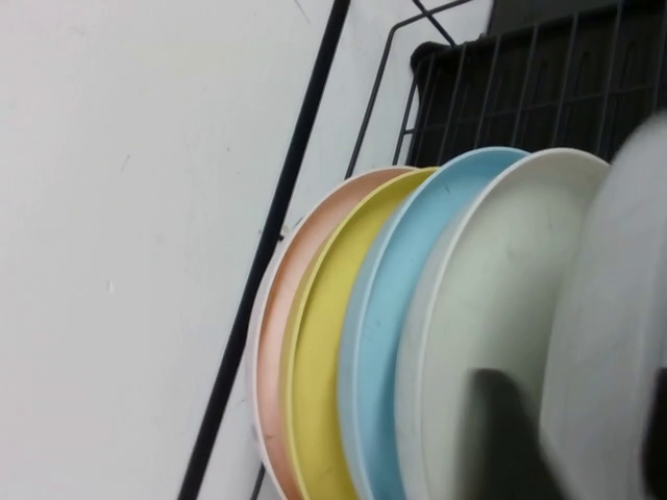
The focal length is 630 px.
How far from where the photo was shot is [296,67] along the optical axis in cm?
45.7

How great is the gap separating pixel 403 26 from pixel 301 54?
0.116 metres

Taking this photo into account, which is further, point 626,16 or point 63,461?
point 626,16

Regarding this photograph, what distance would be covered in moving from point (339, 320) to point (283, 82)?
23.7 cm

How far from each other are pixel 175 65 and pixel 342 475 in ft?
0.867

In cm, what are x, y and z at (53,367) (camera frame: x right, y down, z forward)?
(-15.1, 5.9, 34.8)

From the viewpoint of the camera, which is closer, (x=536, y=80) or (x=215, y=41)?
(x=215, y=41)

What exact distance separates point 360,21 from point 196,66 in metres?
0.158

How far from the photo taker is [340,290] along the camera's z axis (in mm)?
273

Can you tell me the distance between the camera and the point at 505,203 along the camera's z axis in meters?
0.267

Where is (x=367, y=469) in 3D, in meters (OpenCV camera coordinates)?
(0.014, 0.079, 0.237)

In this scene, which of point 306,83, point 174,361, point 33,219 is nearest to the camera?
point 33,219

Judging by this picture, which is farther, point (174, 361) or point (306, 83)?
point (306, 83)

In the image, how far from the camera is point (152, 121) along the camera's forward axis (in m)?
0.381

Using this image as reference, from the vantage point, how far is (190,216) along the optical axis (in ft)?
1.312

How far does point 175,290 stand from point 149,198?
59mm

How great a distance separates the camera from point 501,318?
0.256 m

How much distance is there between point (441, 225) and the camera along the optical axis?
0.262 meters

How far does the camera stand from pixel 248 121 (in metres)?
0.428

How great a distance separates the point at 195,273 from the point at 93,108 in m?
0.115

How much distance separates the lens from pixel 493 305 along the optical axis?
0.838 ft

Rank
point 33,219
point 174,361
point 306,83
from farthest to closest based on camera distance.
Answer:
point 306,83 → point 174,361 → point 33,219

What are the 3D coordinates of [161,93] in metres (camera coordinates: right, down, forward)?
(-0.103, -0.101, 0.384)
